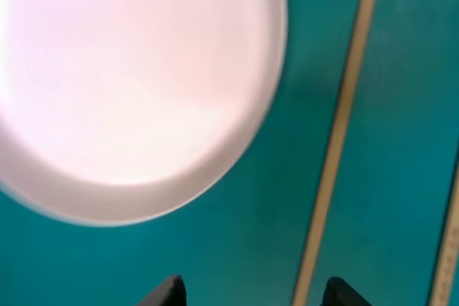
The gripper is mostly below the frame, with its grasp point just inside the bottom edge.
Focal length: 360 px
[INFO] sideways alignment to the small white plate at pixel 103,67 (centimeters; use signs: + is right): -7.9
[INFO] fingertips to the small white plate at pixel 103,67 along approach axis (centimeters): 11.7
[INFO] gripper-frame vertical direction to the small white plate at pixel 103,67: up
